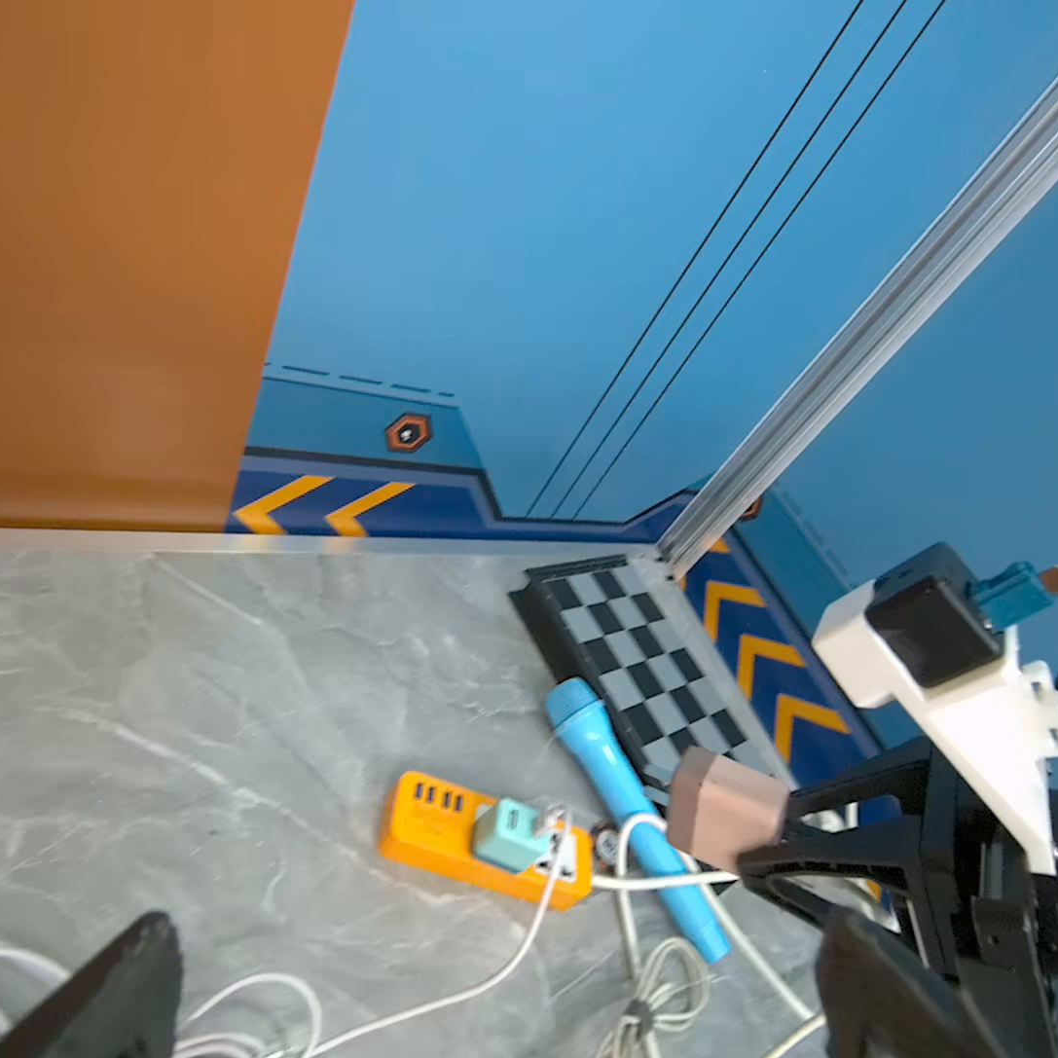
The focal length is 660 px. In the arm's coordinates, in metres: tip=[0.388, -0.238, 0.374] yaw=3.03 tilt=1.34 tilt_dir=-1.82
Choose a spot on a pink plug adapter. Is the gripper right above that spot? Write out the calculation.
Pink plug adapter: pixel (722, 796)
Where the gripper would land: below the picture
Error right in the picture ≈ 0.157 m
Error up in the picture ≈ 0.109 m
Picture right, in the arm's axes = (cos(yaw), sin(yaw)) = (cos(3.03), sin(3.03)) = (-0.994, 0.111)
Picture up, in the arm's axes = (-sin(yaw), cos(yaw)) = (-0.111, -0.994)
Move = error right × picture right + error up × picture up = 0.157 × (-0.994, 0.111) + 0.109 × (-0.111, -0.994) = (-0.168, -0.091) m
Goal = tip + move = (0.388, -0.238) + (-0.168, -0.091) = (0.220, -0.329) m
Distance to move = √((-0.168)² + (-0.091)²) = 0.191 m
Lined up (within 0.02 m)? 0.191 ≥ 0.02, so no
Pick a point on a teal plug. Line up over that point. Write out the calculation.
Teal plug: pixel (508, 841)
Where the gripper would land: below the picture
Error right in the picture ≈ 0.154 m
Error up in the picture ≈ 0.169 m
Picture right, in the arm's axes = (cos(yaw), sin(yaw)) = (cos(3.03), sin(3.03)) = (-0.994, 0.111)
Picture up, in the arm's axes = (-sin(yaw), cos(yaw)) = (-0.111, -0.994)
Move = error right × picture right + error up × picture up = 0.154 × (-0.994, 0.111) + 0.169 × (-0.111, -0.994) = (-0.172, -0.151) m
Goal = tip + move = (0.388, -0.238) + (-0.172, -0.151) = (0.216, -0.389) m
Distance to move = √((-0.172)² + (-0.151)²) = 0.229 m
Lined up already (within 0.02 m)? 0.229 ≥ 0.02, so no
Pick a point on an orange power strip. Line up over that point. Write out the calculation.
Orange power strip: pixel (437, 809)
Where the gripper would land: below the picture
Error right in the picture ≈ 0.119 m
Error up in the picture ≈ 0.202 m
Picture right, in the arm's axes = (cos(yaw), sin(yaw)) = (cos(3.03), sin(3.03)) = (-0.994, 0.111)
Picture up, in the arm's axes = (-sin(yaw), cos(yaw)) = (-0.111, -0.994)
Move = error right × picture right + error up × picture up = 0.119 × (-0.994, 0.111) + 0.202 × (-0.111, -0.994) = (-0.141, -0.188) m
Goal = tip + move = (0.388, -0.238) + (-0.141, -0.188) = (0.247, -0.426) m
Distance to move = √((-0.141)² + (-0.188)²) = 0.235 m
Lined up already (within 0.02 m)? 0.235 ≥ 0.02, so no
